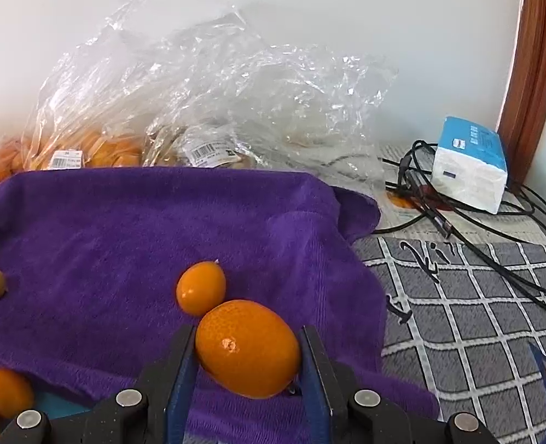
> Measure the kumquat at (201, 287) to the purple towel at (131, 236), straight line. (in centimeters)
10.6
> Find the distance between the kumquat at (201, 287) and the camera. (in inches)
8.1
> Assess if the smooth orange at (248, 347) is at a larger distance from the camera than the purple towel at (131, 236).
nope
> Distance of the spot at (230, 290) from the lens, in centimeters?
23.3
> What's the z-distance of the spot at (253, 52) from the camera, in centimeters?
34.5
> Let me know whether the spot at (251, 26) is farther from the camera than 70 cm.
nope
